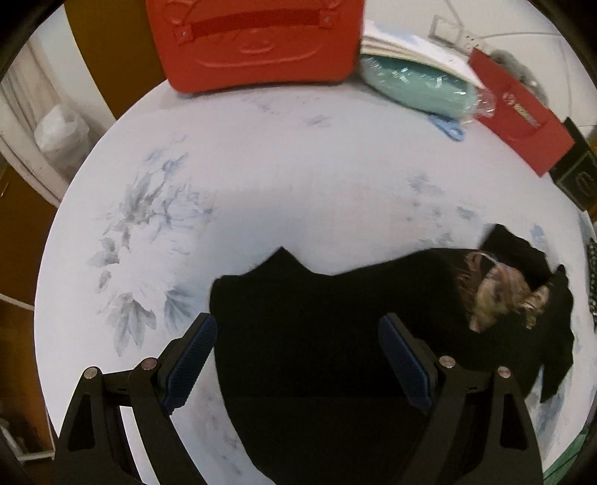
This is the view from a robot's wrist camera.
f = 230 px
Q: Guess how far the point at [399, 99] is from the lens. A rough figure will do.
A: 0.27 meters
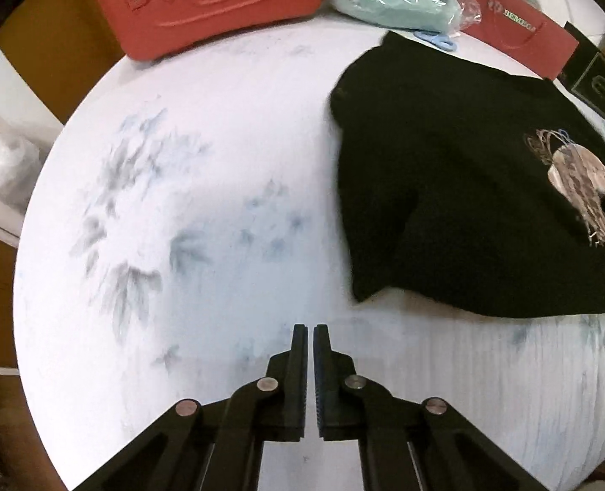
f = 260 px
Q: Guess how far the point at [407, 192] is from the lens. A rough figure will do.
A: 0.15 meters
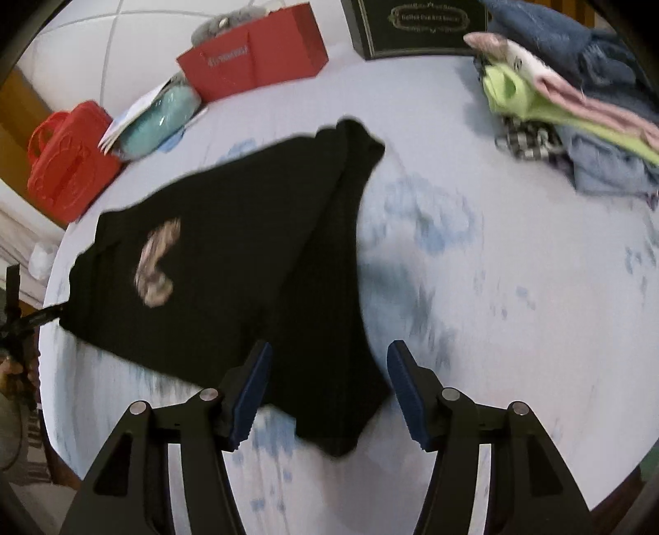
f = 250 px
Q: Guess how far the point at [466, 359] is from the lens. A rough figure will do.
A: 0.14 meters
